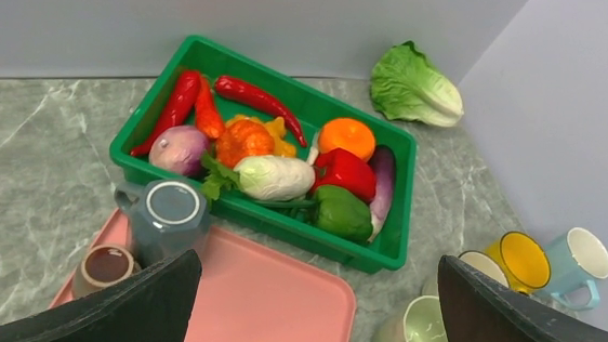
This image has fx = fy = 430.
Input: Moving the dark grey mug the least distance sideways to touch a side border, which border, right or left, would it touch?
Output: Left
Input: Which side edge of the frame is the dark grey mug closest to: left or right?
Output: Left
